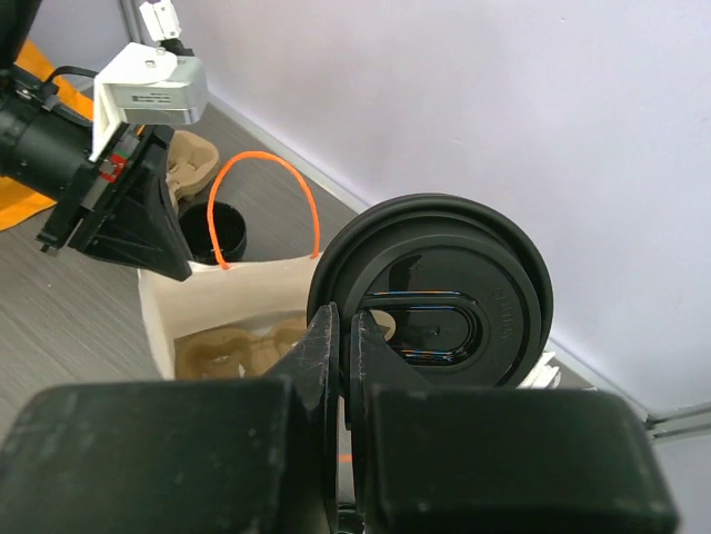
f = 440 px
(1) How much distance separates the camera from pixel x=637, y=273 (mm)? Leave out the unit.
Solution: 563
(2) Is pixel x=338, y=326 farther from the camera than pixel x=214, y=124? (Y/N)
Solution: N
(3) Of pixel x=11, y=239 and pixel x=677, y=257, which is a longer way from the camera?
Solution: pixel x=11, y=239
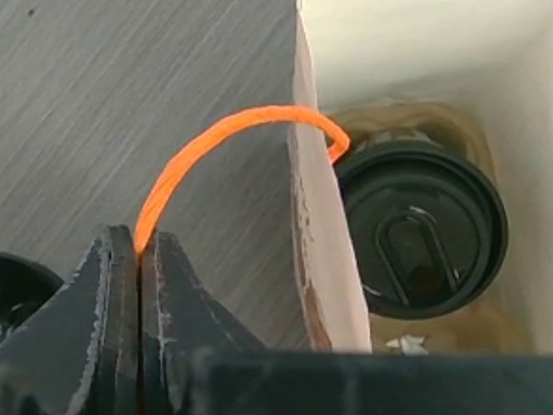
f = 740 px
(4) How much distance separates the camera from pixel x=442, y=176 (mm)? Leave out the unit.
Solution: 351
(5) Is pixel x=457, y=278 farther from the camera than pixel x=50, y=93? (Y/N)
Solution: N
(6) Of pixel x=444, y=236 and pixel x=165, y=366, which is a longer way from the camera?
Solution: pixel x=444, y=236
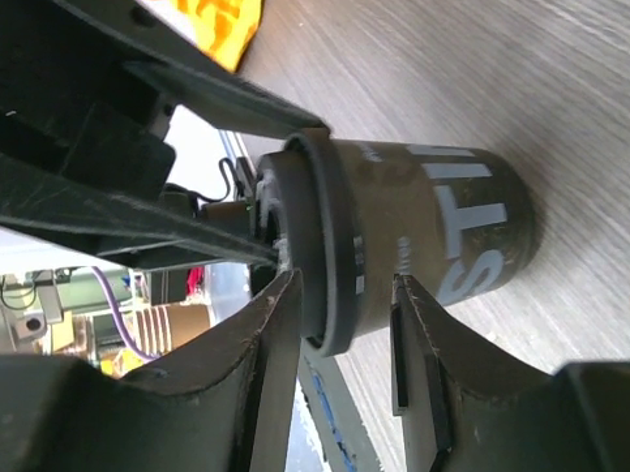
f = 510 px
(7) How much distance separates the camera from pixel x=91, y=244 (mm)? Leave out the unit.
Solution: 217
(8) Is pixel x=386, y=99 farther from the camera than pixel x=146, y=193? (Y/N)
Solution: Y
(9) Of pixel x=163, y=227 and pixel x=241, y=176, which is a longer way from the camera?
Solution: pixel x=241, y=176
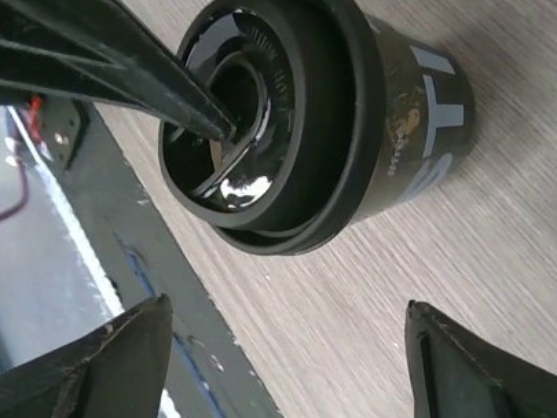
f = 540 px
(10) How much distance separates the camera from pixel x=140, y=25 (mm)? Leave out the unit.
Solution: 141
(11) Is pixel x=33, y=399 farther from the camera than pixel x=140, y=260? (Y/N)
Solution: N
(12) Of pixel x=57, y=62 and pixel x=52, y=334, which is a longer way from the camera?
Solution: pixel x=52, y=334
